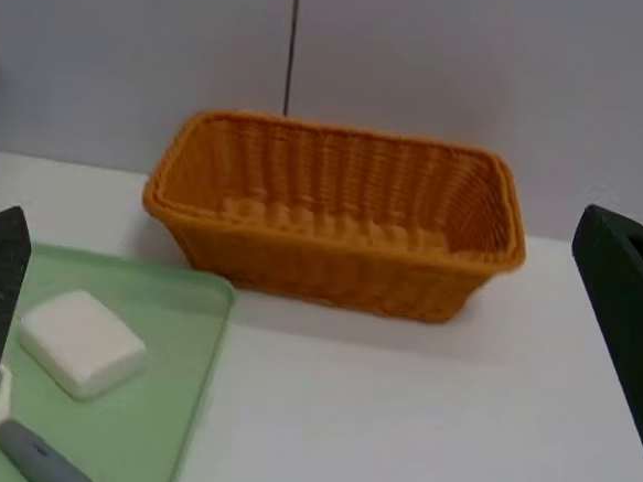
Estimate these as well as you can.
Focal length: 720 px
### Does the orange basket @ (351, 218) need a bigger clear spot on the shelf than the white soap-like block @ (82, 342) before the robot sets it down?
Yes.

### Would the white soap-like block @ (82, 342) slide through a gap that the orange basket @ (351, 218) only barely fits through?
Yes.

